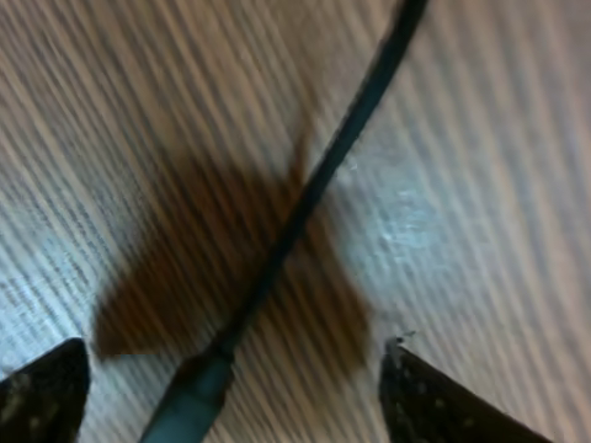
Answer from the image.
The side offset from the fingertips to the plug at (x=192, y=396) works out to 1 centimeter to the left.
